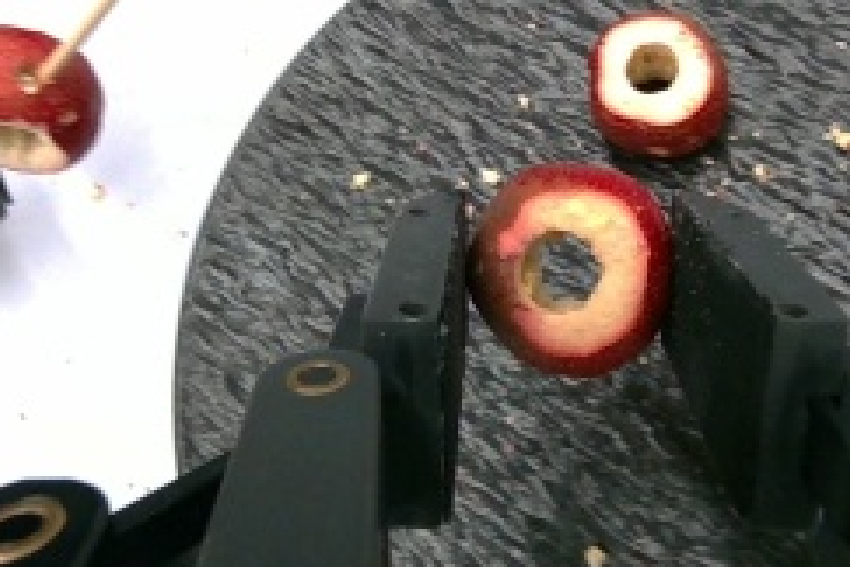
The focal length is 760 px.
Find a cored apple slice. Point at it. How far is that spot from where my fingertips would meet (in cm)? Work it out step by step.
Where the fingertips would meet: pixel (562, 240), depth ≈ 11.2 cm
Cored apple slice: pixel (578, 337), depth ≈ 9.6 cm
Forward = object depth − fingertip depth = 9.6 − 11.2 = -1.6 cm
Right of the fingertips ≈ 0.1 cm
Down from the fingertips ≈ 1.1 cm
Distance = √(forward² + right² + down²) = √((-1.6)² + 0.1² + 1.1²) = 1.9 cm
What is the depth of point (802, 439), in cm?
7.3
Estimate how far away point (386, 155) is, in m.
0.187
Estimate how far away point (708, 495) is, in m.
0.144
